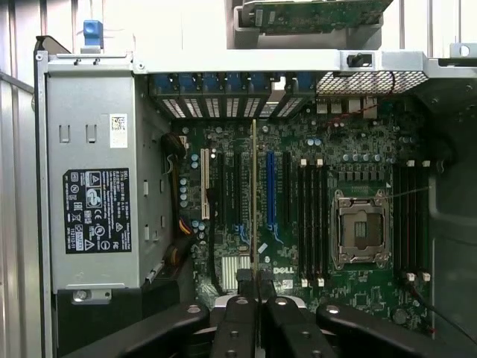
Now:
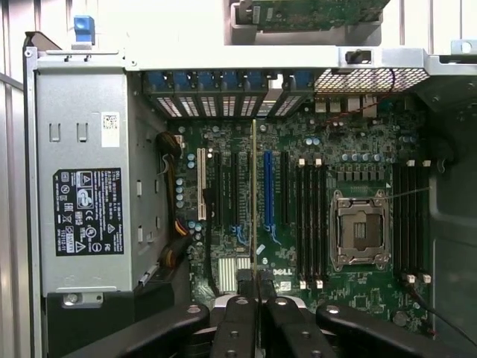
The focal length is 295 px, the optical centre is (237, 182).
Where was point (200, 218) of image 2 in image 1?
[203, 217]
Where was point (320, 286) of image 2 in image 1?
[321, 284]
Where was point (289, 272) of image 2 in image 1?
[291, 270]
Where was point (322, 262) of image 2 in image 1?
[323, 261]
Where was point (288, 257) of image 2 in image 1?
[290, 256]
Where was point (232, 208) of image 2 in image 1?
[235, 207]
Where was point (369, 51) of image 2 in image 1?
[370, 55]
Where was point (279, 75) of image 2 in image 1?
[282, 78]
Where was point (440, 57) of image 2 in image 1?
[439, 60]
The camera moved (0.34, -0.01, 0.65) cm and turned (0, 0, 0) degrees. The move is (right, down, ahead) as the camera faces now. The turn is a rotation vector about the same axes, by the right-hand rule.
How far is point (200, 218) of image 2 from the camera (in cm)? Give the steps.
Match in image 1: (203, 217)
Lens distortion: small
Corrected for the turn = (203, 217) rotated by (0, 0, 0) degrees = (203, 217)
Shift in x = 203 − 200 = 3 px, too small to triangulate
Estimated depth ≈ 35.3 cm
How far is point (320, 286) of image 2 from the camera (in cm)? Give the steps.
Match in image 1: (321, 284)
Lens distortion: small
Corrected for the turn = (321, 284) rotated by (0, 0, 0) degrees = (321, 284)
Shift in y = 284 − 286 = -2 px, too small to triangulate
Estimated depth ≈ 35.5 cm
